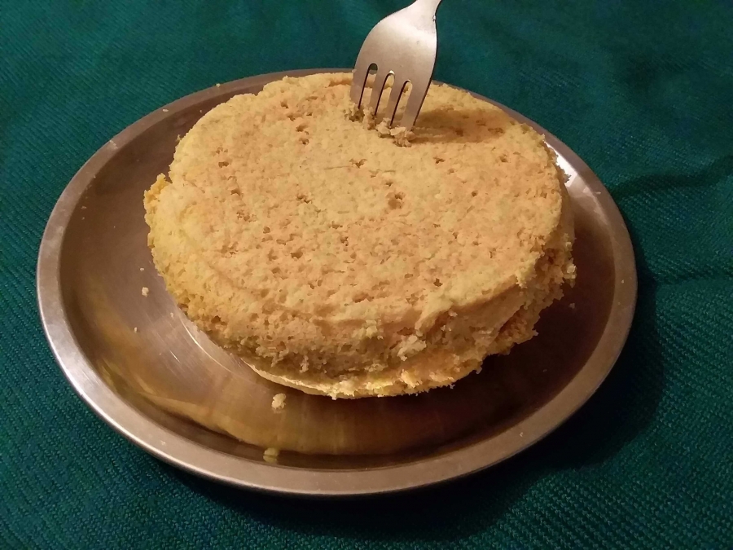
Looking at this photo, what's the depth of the metal plate located at (310,429), in cm? A rough figure will do. Leave out the unit.
35
whats closer to the camera pixel (117,176) or pixel (571,403)
pixel (571,403)
How much distance separates the camera from the steamed cake located at (362,237), in cm? A rough figure will do. Leave out the unit.
34
What depth does the camera see pixel (63,455) at, in cm? A rough figure will do. Leave out the unit.
35
How far does the camera sit from pixel (410,255), in cm? A rough figure will do. Leave out the unit.
33
